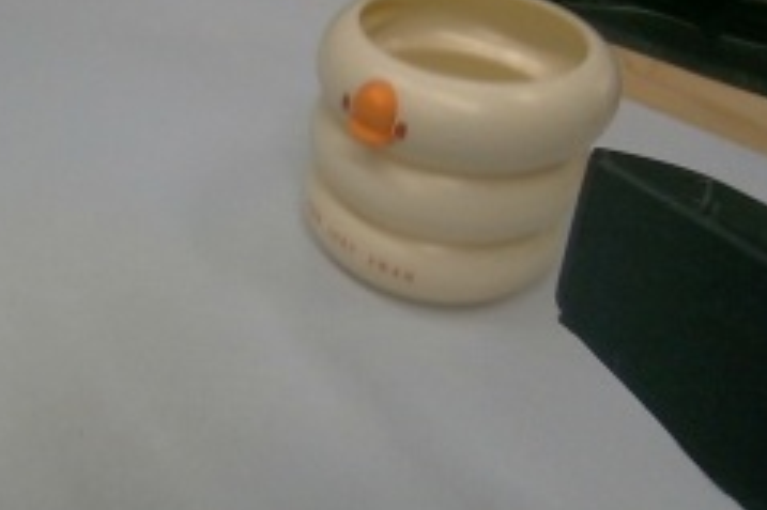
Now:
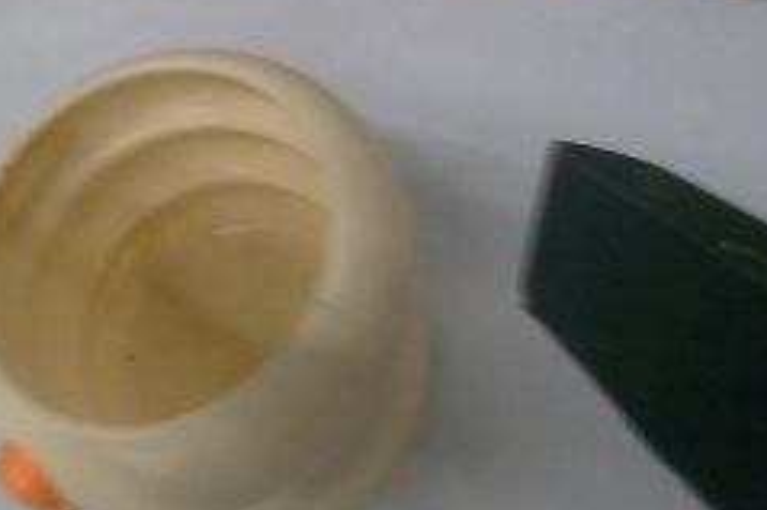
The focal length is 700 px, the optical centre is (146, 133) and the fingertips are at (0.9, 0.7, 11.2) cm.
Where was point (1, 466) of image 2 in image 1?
[364, 90]
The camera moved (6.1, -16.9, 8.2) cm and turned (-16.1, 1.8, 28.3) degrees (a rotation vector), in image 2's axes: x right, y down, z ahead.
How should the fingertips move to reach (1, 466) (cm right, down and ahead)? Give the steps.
Same point in image 1: (364, 90)
Lens distortion: small
Without the rotation = (364, 90) rotated by (16.1, -1.8, -28.3) degrees = (258, -210)
Parallax in y = -210 − 466 = -676 px
Pixels from centre = -210 − 133 = -343 px
Depth = (focal length × move down − pixels from centre × move ahead) ÷ parallax = (700 × (-16.9) − (-343) × 8.2) ÷ (-676) = (-11830 − (-2812.6)) ÷ (-676) = -9017.4 ÷ (-676) = 13.3 cm
Right of the camera = (x − centre x) × depth ÷ focal length = (1 − 146) × 13.3 ÷ 700 = -2.8 cm
Down from the camera = (y − centre y) × depth ÷ focal length = (466 − 133) × 13.3 ÷ 700 = 6.3 cm
From the fingertips = (right, down, depth) − fingertips = (-2.8, 6.3, 13.3) − (0.9, 0.7, 11.2) = (-3.7, 5.6, 2.1) cm
Would the fingertips close on that exact spot? no
